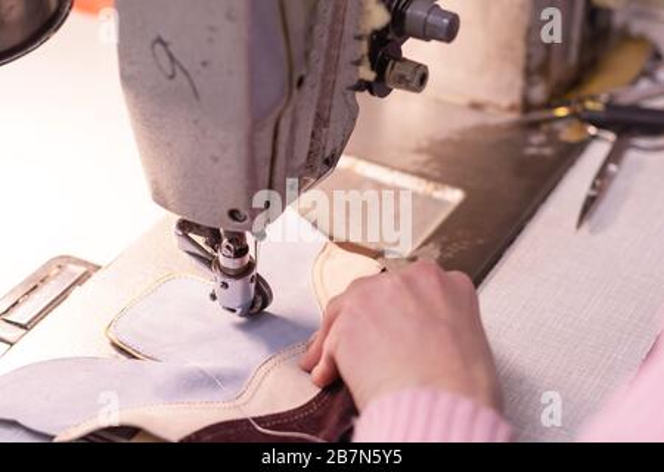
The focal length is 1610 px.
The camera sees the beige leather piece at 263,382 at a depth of eighty-two centimetres.
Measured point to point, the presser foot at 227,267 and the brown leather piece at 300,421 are nine centimetres apart.
